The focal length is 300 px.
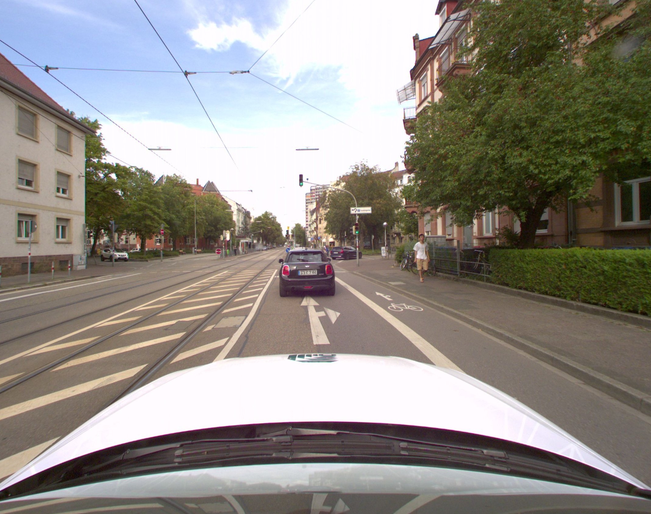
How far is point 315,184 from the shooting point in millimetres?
21153

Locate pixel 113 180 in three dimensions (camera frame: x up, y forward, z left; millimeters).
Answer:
(7059, 26009, 19769)

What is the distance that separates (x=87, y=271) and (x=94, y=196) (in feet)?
35.4

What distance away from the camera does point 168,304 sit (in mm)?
8183

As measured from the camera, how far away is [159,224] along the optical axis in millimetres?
40084

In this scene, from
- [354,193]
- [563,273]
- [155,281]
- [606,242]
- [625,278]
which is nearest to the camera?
[625,278]

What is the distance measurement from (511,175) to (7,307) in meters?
13.4

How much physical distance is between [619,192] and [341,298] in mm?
11608

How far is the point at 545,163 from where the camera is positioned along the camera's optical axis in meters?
6.08

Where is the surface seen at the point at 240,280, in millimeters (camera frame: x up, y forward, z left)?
(-1063, 13566, 4001)

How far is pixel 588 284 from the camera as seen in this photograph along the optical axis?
20.0ft

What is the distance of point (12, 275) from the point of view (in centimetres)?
1512

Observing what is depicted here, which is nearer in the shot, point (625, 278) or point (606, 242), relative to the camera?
point (625, 278)

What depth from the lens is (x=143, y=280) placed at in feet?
46.2

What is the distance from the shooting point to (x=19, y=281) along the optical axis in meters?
13.8

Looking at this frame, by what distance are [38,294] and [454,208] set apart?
46.1ft

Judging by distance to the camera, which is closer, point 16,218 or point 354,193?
point 16,218

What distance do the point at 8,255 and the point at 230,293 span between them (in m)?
14.8

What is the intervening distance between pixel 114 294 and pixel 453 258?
1236 centimetres

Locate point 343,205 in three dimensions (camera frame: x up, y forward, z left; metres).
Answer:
(7.14, 41.61, -2.41)

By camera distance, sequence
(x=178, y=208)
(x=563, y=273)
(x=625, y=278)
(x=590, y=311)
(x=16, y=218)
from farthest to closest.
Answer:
(x=178, y=208) > (x=16, y=218) > (x=563, y=273) > (x=590, y=311) > (x=625, y=278)

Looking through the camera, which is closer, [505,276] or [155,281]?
[505,276]

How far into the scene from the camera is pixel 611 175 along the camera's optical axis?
919 cm
